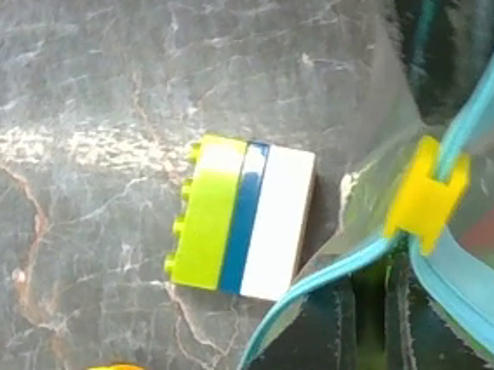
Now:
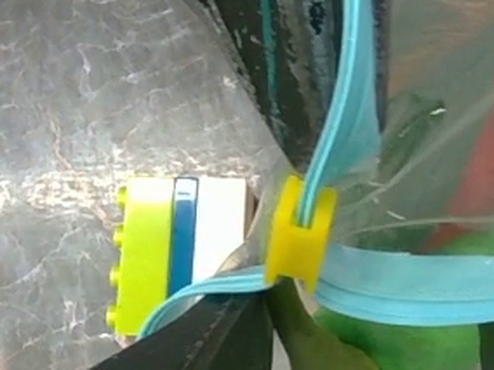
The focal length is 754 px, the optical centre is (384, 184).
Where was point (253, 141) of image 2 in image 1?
[322, 119]
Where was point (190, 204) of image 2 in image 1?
[258, 169]
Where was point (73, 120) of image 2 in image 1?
[155, 74]
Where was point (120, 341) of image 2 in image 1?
[173, 292]
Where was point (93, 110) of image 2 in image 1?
[174, 67]
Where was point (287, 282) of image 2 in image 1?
[405, 238]
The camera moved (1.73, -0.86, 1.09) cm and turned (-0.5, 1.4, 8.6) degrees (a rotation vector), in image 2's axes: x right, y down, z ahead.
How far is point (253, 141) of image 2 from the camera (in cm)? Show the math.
Same point in image 1: (322, 119)
Lens distortion: small
Corrected for the turn = (322, 119) rotated by (0.5, -1.4, -8.6) degrees = (294, 124)
Shift in x = 294 − 253 = 41 px
Pixels from centre = 294 − 384 = -90 px
Depth = (focal length × move right − pixels from centre × move ahead) / shift = (754 × 1.73 − (-90) × 1.09) / 41 = (1304.42 − (-98.1)) / 41 = 1402.52 / 41 = 34.2 cm
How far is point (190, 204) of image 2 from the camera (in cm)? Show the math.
Same point in image 1: (258, 169)
Lens distortion: small
Corrected for the turn = (258, 169) rotated by (0.5, -1.4, -8.6) degrees = (238, 183)
Shift in x = 238 − 190 = 48 px
Pixels from centre = 238 − 384 = -146 px
Depth = (focal length × move right − pixels from centre × move ahead) / shift = (754 × 1.73 − (-146) × 1.09) / 48 = (1304.42 − (-159.14)) / 48 = 1463.56 / 48 = 30.5 cm
